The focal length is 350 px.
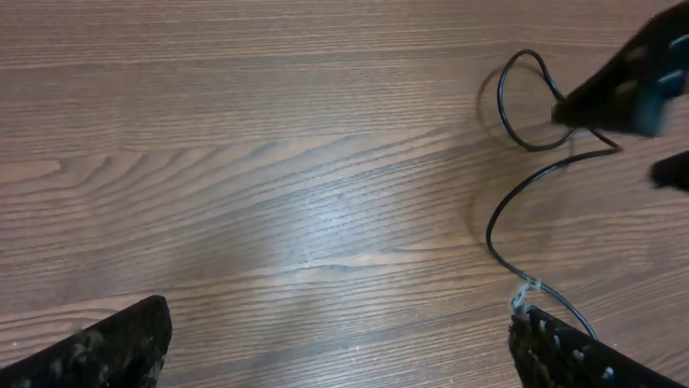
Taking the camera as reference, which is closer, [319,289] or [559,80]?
[319,289]

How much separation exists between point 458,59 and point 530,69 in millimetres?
96

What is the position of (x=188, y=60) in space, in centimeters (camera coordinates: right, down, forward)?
(-15.4, -13.1, 34.1)

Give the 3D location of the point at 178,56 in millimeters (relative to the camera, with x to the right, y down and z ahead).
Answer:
(-164, -135, 340)

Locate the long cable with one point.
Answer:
(501, 206)

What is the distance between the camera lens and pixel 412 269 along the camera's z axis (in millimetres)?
346

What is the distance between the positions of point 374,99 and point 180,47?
0.656ft

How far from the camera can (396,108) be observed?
37.6 cm

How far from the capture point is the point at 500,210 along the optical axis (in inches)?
14.81

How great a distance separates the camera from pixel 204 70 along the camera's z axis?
342 mm

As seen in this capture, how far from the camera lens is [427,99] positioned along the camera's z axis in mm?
386

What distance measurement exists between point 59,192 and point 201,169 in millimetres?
117

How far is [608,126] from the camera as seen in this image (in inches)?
7.80

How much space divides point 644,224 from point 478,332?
25.4 cm

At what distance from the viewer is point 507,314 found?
0.357 metres

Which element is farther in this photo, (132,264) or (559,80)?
(559,80)

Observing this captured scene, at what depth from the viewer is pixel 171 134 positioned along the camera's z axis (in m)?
0.324

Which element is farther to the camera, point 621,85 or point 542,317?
point 621,85
